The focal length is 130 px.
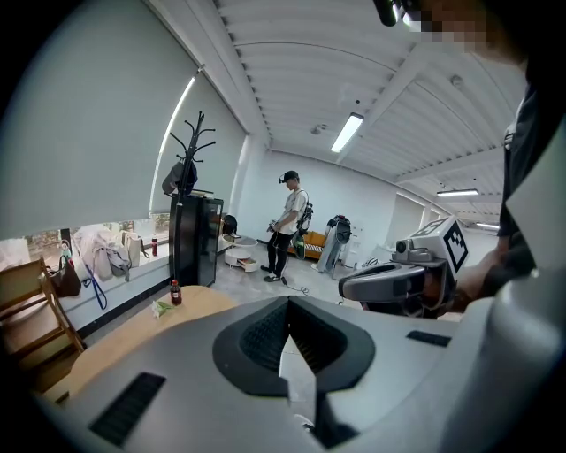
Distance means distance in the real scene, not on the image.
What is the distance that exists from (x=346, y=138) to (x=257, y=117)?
5.549 ft

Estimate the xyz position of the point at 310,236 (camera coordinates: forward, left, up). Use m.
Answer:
(3.402, -0.690, -0.239)

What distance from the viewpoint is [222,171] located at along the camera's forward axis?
6.971 ft

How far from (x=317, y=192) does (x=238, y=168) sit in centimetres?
203.5

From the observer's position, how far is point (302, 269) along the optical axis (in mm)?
2591

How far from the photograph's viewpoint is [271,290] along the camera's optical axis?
1.723 metres

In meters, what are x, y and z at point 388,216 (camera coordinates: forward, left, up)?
(3.308, -3.048, 0.327)

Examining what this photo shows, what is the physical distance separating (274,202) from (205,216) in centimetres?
244.6

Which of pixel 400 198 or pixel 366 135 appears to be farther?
pixel 400 198

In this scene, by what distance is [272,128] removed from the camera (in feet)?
8.990

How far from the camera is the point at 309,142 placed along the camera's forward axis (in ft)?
9.904

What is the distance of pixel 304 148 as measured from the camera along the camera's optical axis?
10.848 ft

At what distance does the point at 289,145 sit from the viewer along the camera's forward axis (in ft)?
10.968

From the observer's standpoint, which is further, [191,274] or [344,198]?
[344,198]

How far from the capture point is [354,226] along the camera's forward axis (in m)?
3.286

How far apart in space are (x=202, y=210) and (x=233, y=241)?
3.365 feet

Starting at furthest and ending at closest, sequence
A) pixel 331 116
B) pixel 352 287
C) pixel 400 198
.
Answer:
pixel 400 198 > pixel 331 116 > pixel 352 287

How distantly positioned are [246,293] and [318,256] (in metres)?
2.011

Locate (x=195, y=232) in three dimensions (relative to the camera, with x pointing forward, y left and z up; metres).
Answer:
(1.127, 0.844, -0.045)

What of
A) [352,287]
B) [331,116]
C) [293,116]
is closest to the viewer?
[352,287]

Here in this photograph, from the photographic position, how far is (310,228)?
11.403 feet

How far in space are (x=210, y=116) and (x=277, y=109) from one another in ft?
4.162

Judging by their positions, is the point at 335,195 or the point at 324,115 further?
the point at 335,195
